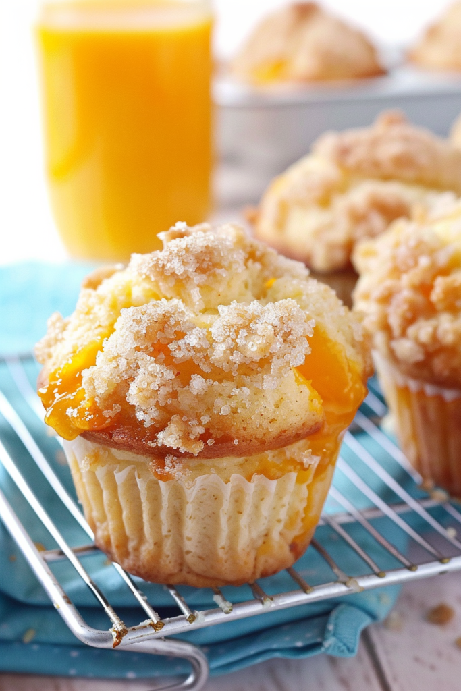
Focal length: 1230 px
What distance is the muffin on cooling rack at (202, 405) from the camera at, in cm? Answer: 27.8 centimeters
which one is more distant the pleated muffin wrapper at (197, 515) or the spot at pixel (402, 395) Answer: The spot at pixel (402, 395)
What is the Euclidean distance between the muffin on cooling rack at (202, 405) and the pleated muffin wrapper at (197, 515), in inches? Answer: 1.4 inches
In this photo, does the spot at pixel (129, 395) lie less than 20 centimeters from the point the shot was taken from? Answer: No
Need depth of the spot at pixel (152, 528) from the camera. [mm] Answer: 302 millimeters
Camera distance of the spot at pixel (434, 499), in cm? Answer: 34.7 centimeters
